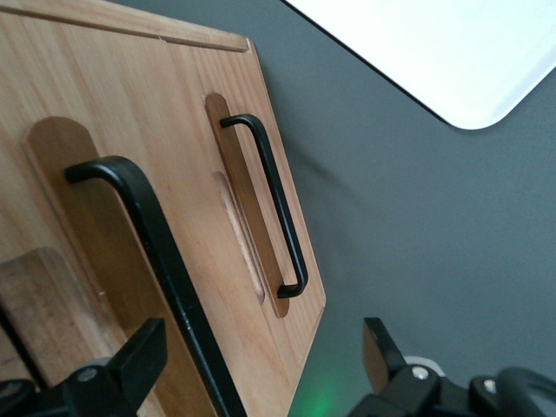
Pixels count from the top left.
Q1. Which of these is closer to the viewer: point (220,143) or point (232,55)?
A1. Point (220,143)

Q2. How far do you reckon point (232,55) is from point (351,96)?
A2. 130 mm

Q3. Going by depth from the camera, is point (351,96) the nearer one relative to point (133,215)?
A3. No

